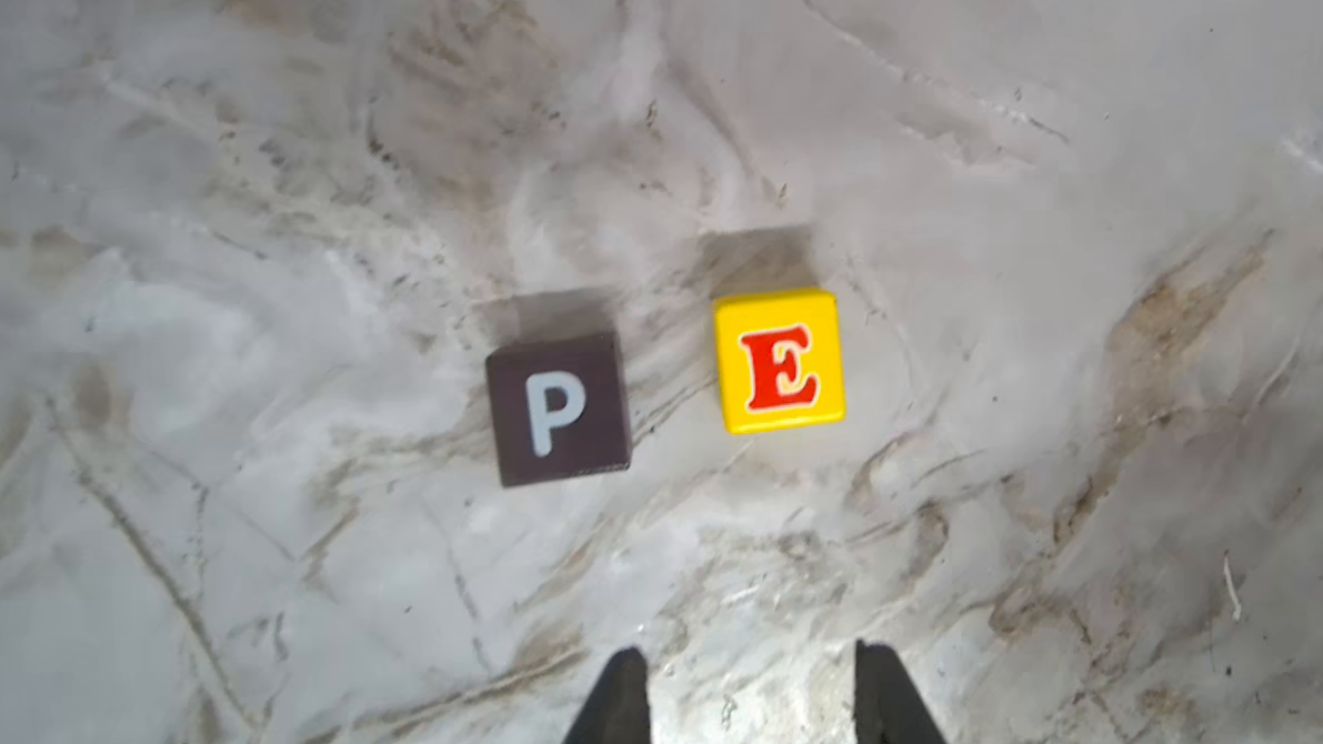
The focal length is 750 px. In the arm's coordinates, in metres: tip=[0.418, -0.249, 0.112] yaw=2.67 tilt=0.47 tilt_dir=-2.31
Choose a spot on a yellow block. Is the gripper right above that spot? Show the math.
Yellow block: at (778, 335)
Where the gripper would land: (712, 464)
Error right in the picture: about 0.013 m
Error up in the picture: about 0.034 m
Picture right, in the arm's axes = (cos(yaw), sin(yaw)) = (cos(2.67), sin(2.67)) = (-0.891, 0.454)
Picture up, in the arm's axes = (-sin(yaw), cos(yaw)) = (-0.454, -0.891)
Move = error right * picture right + error up * picture up = 0.013 * (-0.891, 0.454) + 0.034 * (-0.454, -0.891) = (-0.027, -0.024) m
New position = tip + move = (0.418, -0.249) + (-0.027, -0.024) = (0.391, -0.273) m
Distance to move = sqrt((-0.027)^2 + (-0.024)^2) = 0.036 m
Lined up (within 0.02 m)? 0.036 >= 0.02, so no
